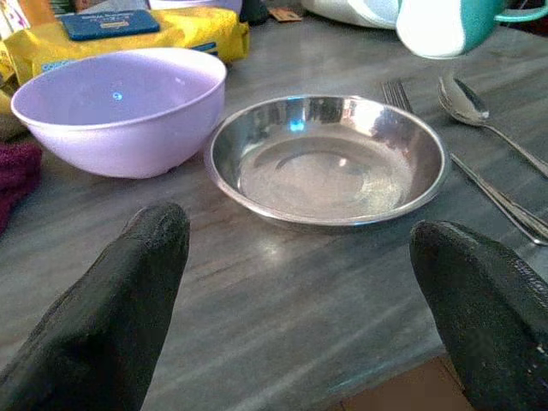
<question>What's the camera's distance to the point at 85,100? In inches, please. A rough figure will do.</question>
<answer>10in</answer>
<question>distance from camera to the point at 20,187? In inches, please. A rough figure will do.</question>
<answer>9in</answer>
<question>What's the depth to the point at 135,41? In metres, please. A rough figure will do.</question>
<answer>0.35m</answer>
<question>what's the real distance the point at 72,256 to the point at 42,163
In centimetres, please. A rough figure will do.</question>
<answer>11cm</answer>
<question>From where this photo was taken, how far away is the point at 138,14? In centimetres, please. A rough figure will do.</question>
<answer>39cm</answer>
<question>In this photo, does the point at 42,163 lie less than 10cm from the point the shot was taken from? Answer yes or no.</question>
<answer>no</answer>
